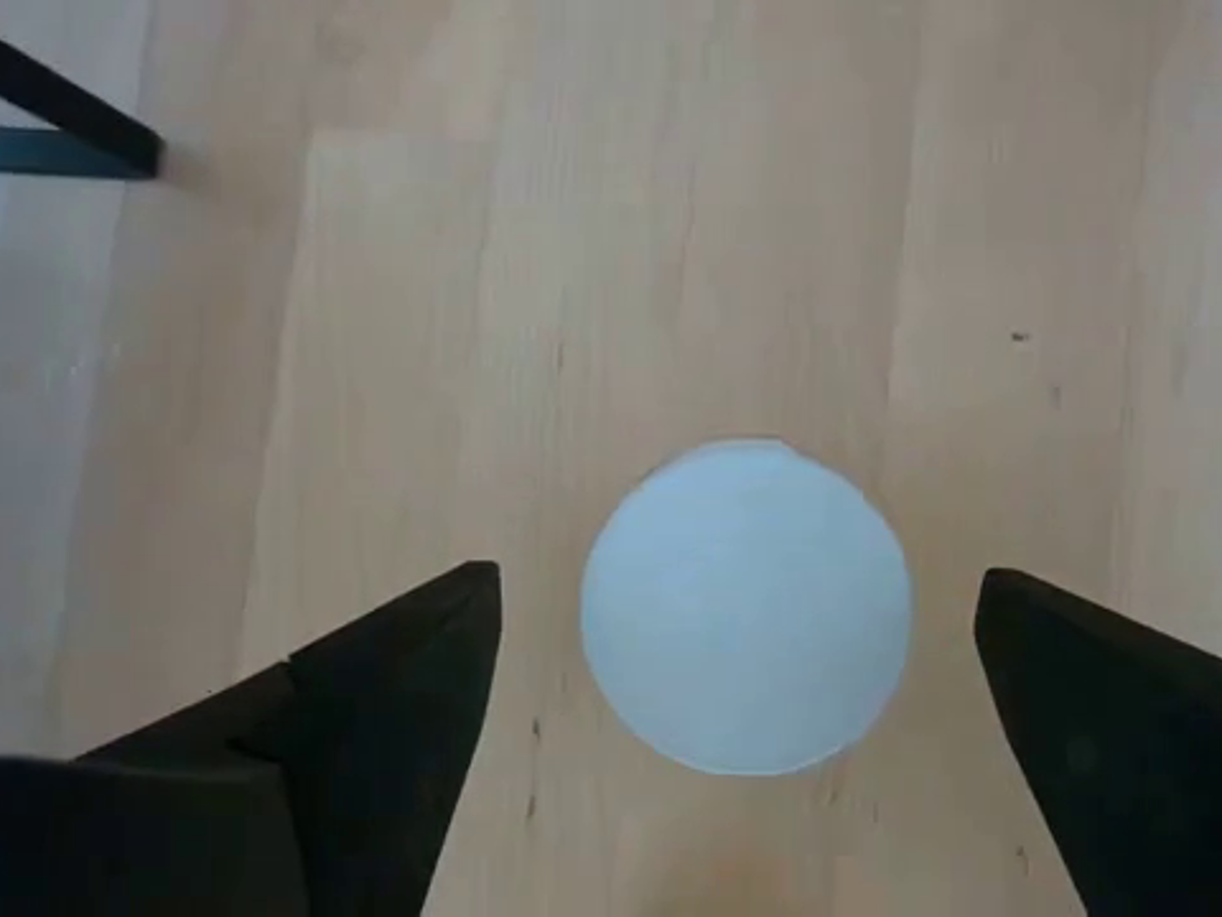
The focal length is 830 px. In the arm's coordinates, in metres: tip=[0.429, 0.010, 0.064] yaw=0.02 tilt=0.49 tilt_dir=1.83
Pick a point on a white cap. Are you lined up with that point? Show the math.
White cap: pixel (749, 607)
Where the gripper would land: (743, 609)
Error right in the picture: about 0.001 m
Error up in the picture: about 0.000 m
Picture right, in the arm's axes = (cos(yaw), sin(yaw)) = (cos(0.02), sin(0.02)) = (1.000, 0.020)
Picture up, in the arm's axes = (-sin(yaw), cos(yaw)) = (-0.020, 1.000)
Move = error right * picture right + error up * picture up = 0.001 * (1.000, 0.020) + 0.000 * (-0.020, 1.000) = (0.001, 0.000) m
New position = tip + move = (0.429, 0.010) + (0.001, 0.000) = (0.430, 0.010) m
Length of the move = sqrt(0.001^2 + 0.000^2) = 0.001 m
Lined up (within 0.02 m)? 0.001 < 0.02, so yes
